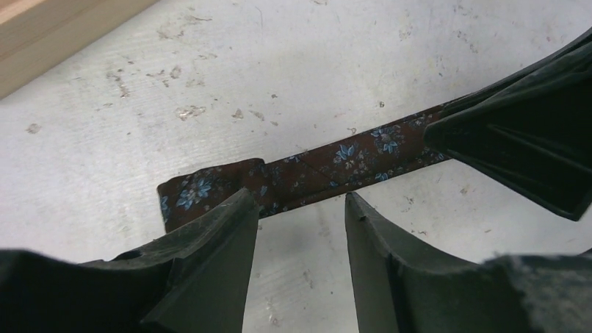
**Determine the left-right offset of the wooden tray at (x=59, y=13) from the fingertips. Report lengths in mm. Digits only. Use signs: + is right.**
-147

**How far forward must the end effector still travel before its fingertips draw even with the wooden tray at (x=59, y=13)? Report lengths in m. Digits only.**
0.105

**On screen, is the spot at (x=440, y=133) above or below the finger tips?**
above

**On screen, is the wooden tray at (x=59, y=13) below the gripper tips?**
no

